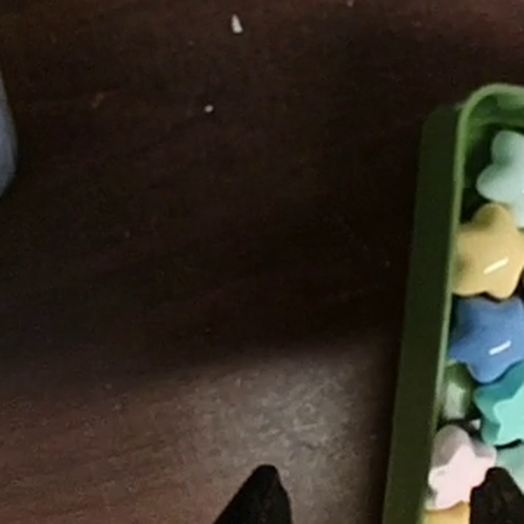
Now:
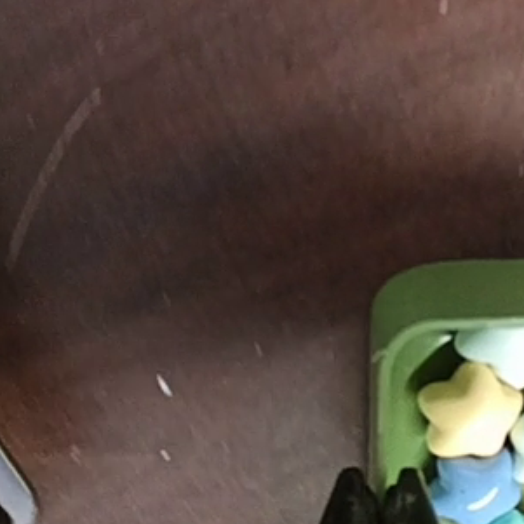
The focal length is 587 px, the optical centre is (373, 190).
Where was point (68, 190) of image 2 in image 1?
out of view
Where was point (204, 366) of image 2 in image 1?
[288, 10]
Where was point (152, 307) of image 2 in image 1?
out of view
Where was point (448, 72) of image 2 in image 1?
out of view
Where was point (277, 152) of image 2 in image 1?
out of view
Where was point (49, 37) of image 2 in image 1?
out of view
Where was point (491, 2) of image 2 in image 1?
out of view
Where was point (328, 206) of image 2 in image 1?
out of view
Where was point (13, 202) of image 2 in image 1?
out of view
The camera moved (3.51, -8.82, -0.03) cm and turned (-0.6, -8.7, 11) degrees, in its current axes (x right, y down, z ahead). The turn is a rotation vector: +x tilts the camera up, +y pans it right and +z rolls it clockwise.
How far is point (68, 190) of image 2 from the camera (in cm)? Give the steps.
Same point in image 1: out of view, so can't triangulate
Depth by eye ≈ 13.7 cm
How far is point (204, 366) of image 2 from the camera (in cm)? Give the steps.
Same point in image 1: (288, 10)
Lens distortion: too large to triangulate
Depth by eye ≈ 14.2 cm
